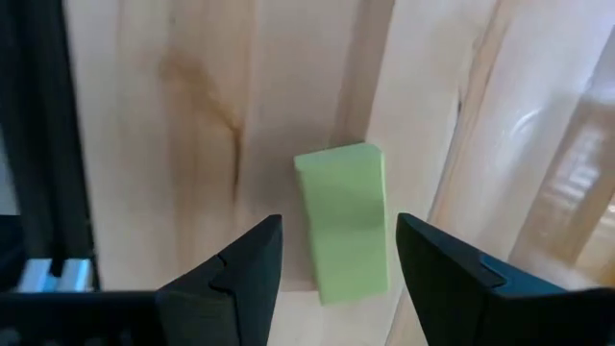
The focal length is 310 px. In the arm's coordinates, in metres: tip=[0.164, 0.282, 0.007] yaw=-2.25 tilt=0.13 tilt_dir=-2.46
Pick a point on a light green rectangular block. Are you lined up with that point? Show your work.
Light green rectangular block: at (342, 231)
Where the gripper would land: (339, 214)
Offset right in the picture ≈ 0.001 m
Offset up in the picture ≈ -0.008 m
Picture right, in the arm's axes = (cos(yaw), sin(yaw)) = (cos(-2.25), sin(-2.25)) = (-0.628, -0.778)
Picture up, in the arm's axes = (-sin(yaw), cos(yaw)) = (0.778, -0.628)
Move = offset right * picture right + offset up * picture up = 0.001 * (-0.628, -0.778) + (-0.008) * (0.778, -0.628) = (-0.007, 0.004) m
Target = tip + move = (0.164, 0.282) + (-0.007, 0.004) = (0.157, 0.286) m
Length of the move = sqrt((-0.007)^2 + 0.004^2) = 0.008 m
Lined up (within 0.02 m)? 0.008 < 0.02, so yes
